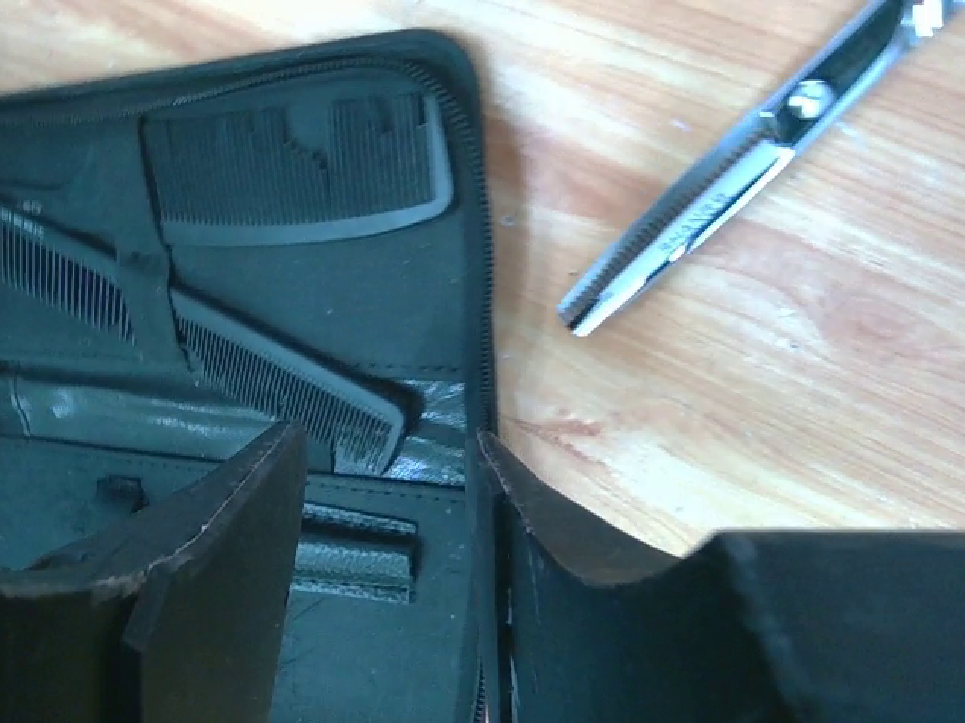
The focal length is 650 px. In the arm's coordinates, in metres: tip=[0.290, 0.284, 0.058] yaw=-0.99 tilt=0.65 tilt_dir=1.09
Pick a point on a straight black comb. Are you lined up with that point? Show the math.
Straight black comb: at (5, 243)
Going straight down, the gripper lands at: (435, 384)
Error right in the picture ≈ -0.153 m
Error up in the picture ≈ 0.035 m
Picture right, in the arm's axes = (cos(yaw), sin(yaw)) = (cos(-0.99), sin(-0.99)) = (0.549, -0.836)
Picture up, in the arm's axes = (-sin(yaw), cos(yaw)) = (0.836, 0.549)
Move = error right × picture right + error up × picture up = -0.153 × (0.549, -0.836) + 0.035 × (0.836, 0.549) = (-0.055, 0.147) m
Goal = tip + move = (0.290, 0.284) + (-0.055, 0.147) = (0.235, 0.431) m
Length of the move = √((-0.055)² + 0.147²) = 0.157 m
Lined up (within 0.02 m)? 0.157 ≥ 0.02, so no
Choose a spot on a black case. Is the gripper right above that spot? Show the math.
Black case: at (189, 239)
Going straight down, the gripper lands at: (435, 384)
Error right in the picture ≈ -0.077 m
Error up in the picture ≈ 0.039 m
Picture right, in the arm's axes = (cos(yaw), sin(yaw)) = (cos(-0.99), sin(-0.99)) = (0.549, -0.836)
Picture up, in the arm's axes = (-sin(yaw), cos(yaw)) = (0.836, 0.549)
Move = error right × picture right + error up × picture up = -0.077 × (0.549, -0.836) + 0.039 × (0.836, 0.549) = (-0.010, 0.086) m
Goal = tip + move = (0.290, 0.284) + (-0.010, 0.086) = (0.280, 0.370) m
Length of the move = √((-0.010)² + 0.086²) = 0.087 m
Lined up (within 0.02 m)? 0.087 ≥ 0.02, so no
